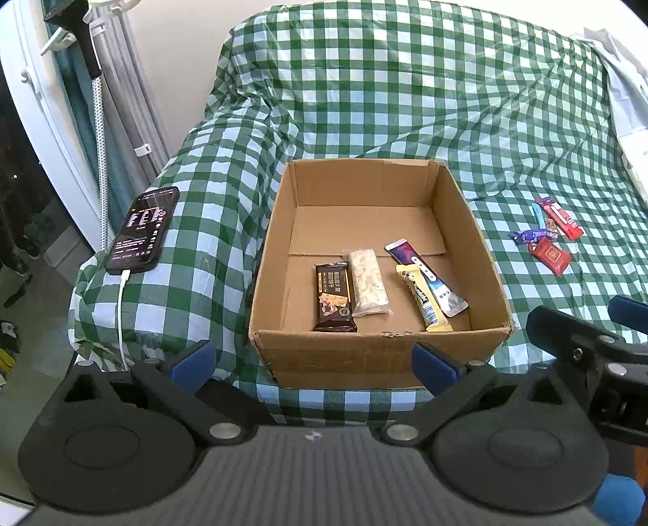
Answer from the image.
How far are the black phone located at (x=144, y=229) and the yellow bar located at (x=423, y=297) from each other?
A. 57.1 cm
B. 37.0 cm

B

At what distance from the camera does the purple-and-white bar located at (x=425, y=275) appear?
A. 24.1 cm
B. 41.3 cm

B

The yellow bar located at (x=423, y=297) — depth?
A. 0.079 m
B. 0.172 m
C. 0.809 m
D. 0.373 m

D

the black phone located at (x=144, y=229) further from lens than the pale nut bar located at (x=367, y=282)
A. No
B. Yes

A

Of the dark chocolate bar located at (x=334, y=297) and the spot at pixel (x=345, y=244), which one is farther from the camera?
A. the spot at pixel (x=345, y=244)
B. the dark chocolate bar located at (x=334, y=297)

A

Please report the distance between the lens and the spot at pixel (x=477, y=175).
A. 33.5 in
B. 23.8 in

B

